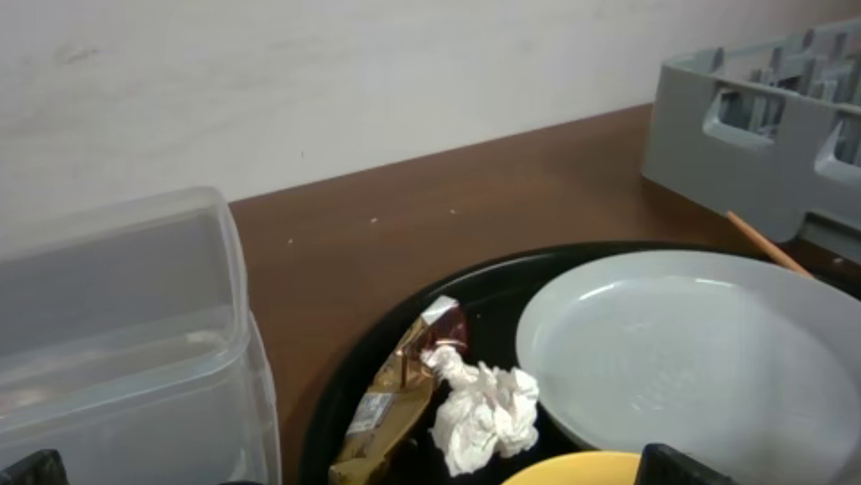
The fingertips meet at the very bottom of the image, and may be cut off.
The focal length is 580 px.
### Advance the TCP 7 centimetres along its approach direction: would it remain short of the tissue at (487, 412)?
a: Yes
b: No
a

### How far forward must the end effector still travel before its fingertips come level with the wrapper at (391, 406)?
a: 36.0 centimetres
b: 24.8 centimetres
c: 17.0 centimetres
c

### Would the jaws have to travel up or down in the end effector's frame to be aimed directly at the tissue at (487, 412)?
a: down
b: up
a

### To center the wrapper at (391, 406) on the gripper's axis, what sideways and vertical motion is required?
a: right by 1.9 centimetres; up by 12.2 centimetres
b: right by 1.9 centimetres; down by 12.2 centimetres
b

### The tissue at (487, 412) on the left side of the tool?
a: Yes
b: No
b

